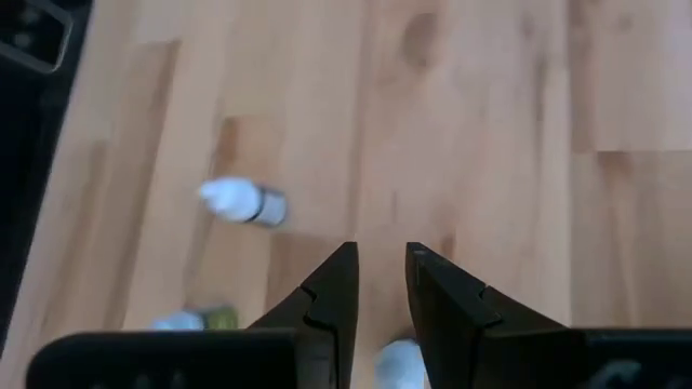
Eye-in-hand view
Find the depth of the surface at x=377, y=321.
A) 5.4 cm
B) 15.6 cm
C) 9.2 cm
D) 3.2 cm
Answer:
B) 15.6 cm
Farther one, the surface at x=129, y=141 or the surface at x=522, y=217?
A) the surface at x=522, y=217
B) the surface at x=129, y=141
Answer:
B) the surface at x=129, y=141
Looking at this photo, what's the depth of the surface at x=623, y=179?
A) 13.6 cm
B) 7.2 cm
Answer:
A) 13.6 cm
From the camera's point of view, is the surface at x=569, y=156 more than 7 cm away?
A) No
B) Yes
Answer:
B) Yes
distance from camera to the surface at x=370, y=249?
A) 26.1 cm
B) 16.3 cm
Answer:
B) 16.3 cm
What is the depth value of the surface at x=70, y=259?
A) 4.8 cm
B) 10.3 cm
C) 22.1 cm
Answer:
C) 22.1 cm
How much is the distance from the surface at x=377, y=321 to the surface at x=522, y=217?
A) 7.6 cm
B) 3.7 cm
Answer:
A) 7.6 cm
